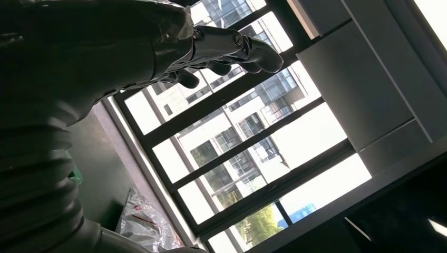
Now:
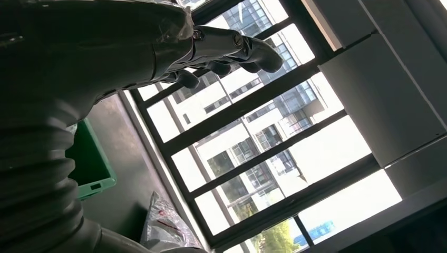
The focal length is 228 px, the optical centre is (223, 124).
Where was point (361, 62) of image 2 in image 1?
[337, 50]
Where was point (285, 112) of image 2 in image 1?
[267, 100]
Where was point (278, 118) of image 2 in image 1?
[260, 106]
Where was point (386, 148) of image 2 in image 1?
[360, 133]
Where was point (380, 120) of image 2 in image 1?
[355, 107]
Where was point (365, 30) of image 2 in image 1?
[340, 18]
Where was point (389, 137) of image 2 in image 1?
[363, 123]
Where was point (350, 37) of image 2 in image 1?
[326, 25]
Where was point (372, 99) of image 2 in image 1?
[347, 87]
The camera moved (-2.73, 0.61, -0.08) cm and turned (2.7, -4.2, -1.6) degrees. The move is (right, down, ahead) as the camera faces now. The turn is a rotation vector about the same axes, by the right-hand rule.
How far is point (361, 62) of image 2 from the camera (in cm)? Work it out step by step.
Same point in image 1: (337, 50)
Lens distortion: small
Without the rotation = (337, 50) rotated by (-2.7, 4.2, 1.6) degrees = (359, 62)
Shift in x = 359 - 361 = -2 px, too small to triangulate
Estimated depth ≈ 239.2 cm
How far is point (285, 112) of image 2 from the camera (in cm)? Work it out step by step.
Same point in image 1: (267, 100)
Lens distortion: small
Without the rotation = (267, 100) rotated by (-2.7, 4.2, 1.6) degrees = (285, 112)
Shift in x = 285 - 285 = 0 px, too small to triangulate
Estimated depth ≈ 289.1 cm
